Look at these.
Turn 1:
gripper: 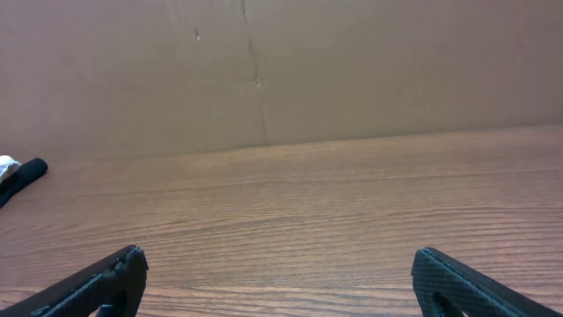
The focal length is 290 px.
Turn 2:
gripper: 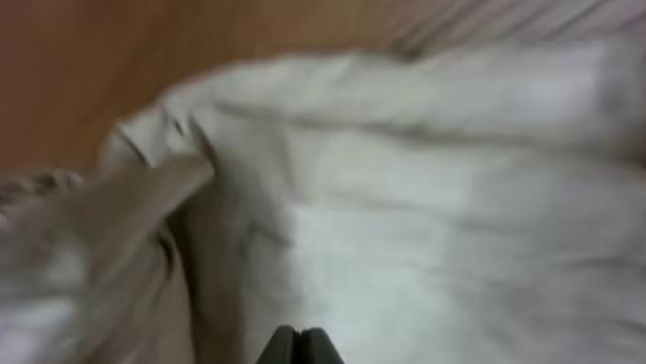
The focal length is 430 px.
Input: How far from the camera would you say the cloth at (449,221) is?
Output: About 0.187 m.
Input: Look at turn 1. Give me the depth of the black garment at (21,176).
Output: Looks like 0.614 m.
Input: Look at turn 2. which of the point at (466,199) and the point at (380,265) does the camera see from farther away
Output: I'd go with the point at (380,265).
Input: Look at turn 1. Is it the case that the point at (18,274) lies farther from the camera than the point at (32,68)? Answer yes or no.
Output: no
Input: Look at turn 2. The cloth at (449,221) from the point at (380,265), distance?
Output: approx 0.045 m
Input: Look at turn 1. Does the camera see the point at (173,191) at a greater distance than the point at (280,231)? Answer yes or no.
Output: yes
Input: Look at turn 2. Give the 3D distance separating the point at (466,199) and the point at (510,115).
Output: Approximately 0.037 m.
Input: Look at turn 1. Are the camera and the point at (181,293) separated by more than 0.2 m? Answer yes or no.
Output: yes
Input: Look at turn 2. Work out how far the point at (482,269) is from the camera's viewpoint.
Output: It's about 0.185 m away.
